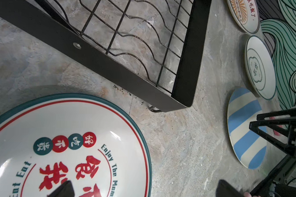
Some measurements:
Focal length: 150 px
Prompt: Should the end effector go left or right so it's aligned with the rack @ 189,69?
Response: Right.

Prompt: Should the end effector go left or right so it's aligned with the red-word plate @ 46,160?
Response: Left.

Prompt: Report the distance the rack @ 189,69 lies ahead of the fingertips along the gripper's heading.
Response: Roughly 0.174 m.

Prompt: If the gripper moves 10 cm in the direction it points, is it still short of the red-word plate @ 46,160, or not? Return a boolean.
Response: False

